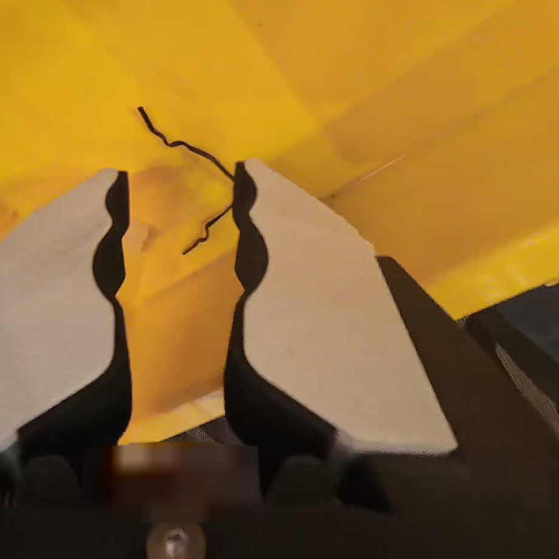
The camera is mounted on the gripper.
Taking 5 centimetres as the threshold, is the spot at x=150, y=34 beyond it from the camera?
Yes
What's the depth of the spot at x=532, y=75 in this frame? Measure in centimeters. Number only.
14.3
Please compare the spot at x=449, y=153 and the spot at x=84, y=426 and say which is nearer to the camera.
spot at x=84, y=426
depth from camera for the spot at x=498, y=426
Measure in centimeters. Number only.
7.5
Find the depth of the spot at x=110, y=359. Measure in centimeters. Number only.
7.1
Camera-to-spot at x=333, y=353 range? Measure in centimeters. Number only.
7.9
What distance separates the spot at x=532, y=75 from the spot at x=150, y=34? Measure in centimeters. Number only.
10.5
